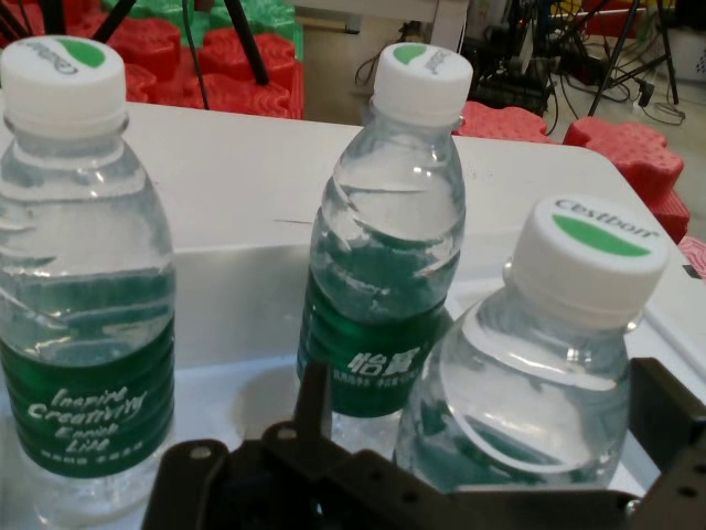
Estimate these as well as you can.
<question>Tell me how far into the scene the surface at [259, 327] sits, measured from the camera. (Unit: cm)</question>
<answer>34.2 centimeters</answer>
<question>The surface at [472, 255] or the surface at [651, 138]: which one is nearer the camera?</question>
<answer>the surface at [472, 255]</answer>
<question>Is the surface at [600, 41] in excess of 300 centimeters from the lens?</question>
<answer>no</answer>
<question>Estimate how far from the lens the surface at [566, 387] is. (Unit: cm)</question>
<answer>16.1 centimeters</answer>
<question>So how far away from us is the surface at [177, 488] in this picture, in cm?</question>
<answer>11.0 centimeters</answer>
